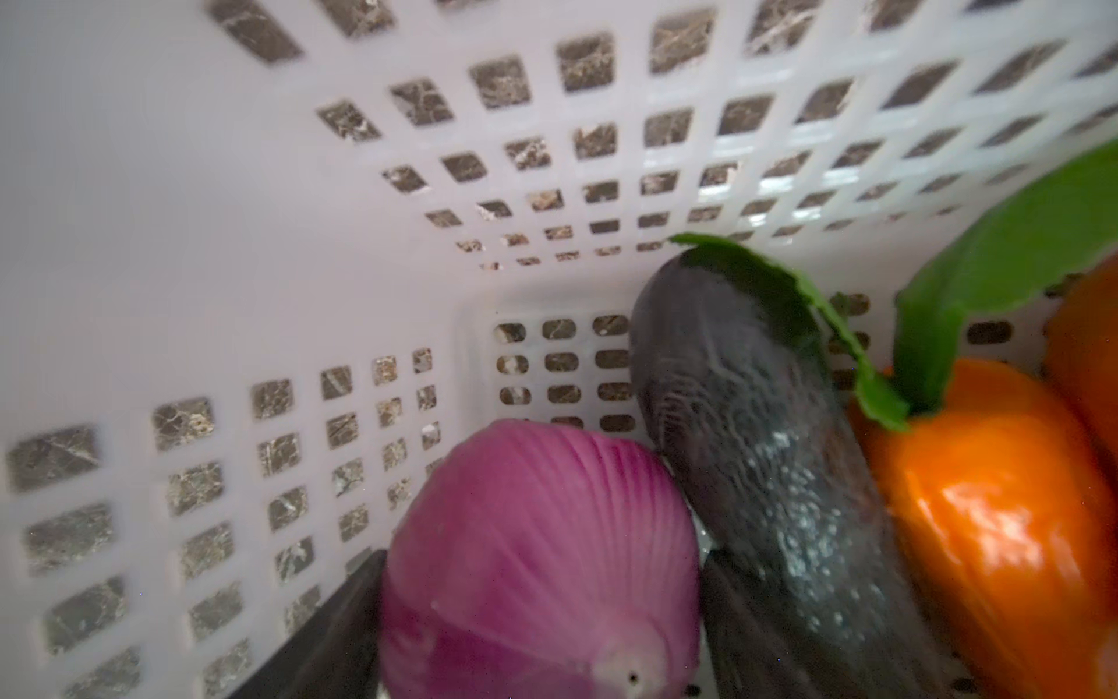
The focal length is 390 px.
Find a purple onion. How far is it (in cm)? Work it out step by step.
Position in the image: (531, 495)
Opposite edges: (386, 559), (699, 559)
Span in the image = 699 - 386 = 313 px
Physical span: about 6.2 cm
Distance from the camera = focal length * physical span / span in the image = 390 * 6.2 / 313 = 7.7 cm
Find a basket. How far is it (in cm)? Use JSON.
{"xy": [181, 242], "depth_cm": 5.4}
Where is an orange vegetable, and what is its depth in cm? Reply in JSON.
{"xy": [997, 545], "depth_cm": 6.7}
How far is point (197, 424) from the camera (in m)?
0.060
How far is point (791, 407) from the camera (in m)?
0.073
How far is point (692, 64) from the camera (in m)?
0.048
